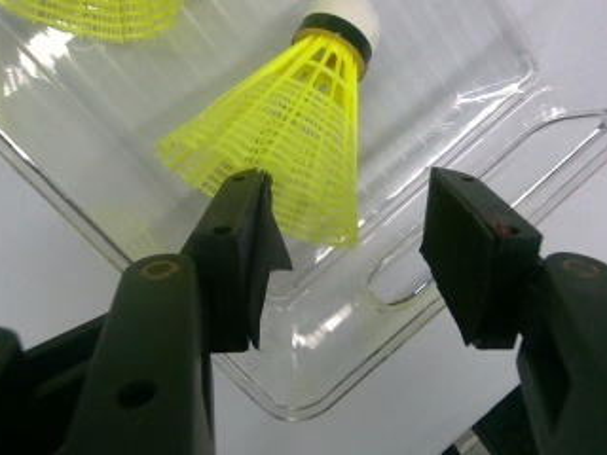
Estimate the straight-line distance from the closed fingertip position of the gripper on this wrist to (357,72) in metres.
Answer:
0.049

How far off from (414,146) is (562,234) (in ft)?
0.281

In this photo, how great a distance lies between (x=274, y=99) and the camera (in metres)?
0.128

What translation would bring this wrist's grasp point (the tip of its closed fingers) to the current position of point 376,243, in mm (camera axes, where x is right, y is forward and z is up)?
(20, 66, -11)

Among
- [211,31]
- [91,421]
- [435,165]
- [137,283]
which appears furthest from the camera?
[435,165]

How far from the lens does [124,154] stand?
154 millimetres

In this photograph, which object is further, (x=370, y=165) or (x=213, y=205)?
(x=370, y=165)

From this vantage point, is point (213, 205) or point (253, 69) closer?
point (213, 205)

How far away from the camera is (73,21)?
137 millimetres

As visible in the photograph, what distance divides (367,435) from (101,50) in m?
0.191

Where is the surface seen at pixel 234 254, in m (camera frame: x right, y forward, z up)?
(-0.013, 0.081, -0.005)

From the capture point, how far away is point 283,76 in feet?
0.422

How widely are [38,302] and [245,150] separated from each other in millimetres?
102

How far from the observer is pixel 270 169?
12.2cm

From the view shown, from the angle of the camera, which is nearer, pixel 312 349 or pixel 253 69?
pixel 253 69

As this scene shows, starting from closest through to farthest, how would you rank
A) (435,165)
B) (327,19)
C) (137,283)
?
(137,283), (327,19), (435,165)

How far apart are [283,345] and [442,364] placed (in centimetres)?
7.6

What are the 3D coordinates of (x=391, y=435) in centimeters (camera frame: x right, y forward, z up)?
(4.2, 19.0, -9.7)

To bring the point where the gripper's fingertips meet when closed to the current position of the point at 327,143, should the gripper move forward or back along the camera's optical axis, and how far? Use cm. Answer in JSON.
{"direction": "forward", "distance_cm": 2.3}

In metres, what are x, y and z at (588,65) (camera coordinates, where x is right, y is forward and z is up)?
(0.127, 0.174, 0.072)

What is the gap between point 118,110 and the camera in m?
0.151

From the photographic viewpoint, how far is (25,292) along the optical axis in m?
0.157

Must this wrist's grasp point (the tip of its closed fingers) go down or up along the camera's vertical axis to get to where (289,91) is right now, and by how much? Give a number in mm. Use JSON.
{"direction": "up", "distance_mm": 37}

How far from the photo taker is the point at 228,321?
8.4 cm

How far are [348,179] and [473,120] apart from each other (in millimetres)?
74

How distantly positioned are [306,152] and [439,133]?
0.070 m

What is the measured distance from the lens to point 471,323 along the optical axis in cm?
8.6
